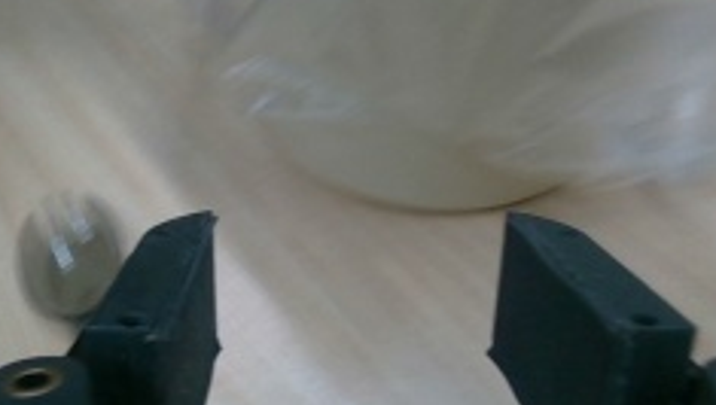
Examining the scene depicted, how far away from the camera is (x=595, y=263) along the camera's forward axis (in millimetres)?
87

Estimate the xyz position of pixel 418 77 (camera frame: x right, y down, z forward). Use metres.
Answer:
(0.014, -0.029, 0.158)

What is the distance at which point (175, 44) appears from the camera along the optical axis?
0.265 meters

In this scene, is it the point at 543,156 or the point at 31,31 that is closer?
the point at 543,156

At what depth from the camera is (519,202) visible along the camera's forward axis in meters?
0.211

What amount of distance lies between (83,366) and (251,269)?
0.129m

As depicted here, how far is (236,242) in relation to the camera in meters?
0.203

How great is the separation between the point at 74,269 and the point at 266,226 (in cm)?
5.9

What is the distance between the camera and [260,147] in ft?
0.746

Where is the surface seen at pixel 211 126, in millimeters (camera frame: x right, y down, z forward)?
(-53, -27, 235)

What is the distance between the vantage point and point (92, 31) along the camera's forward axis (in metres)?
0.273

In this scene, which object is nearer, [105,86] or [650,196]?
[650,196]

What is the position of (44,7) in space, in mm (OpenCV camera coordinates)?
(-139, -87, 285)

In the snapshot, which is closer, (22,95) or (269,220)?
(269,220)

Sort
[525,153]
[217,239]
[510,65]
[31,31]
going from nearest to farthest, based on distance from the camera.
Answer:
[510,65]
[525,153]
[217,239]
[31,31]

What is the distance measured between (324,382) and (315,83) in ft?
0.254

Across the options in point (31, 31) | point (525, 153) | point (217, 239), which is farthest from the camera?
point (31, 31)

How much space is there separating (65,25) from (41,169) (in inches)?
3.29

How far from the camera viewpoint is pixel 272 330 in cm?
18.3

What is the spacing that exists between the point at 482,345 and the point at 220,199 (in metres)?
0.094

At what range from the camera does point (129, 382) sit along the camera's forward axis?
6.9 cm

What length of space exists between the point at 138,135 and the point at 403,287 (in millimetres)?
112

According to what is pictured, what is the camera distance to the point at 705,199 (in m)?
0.210
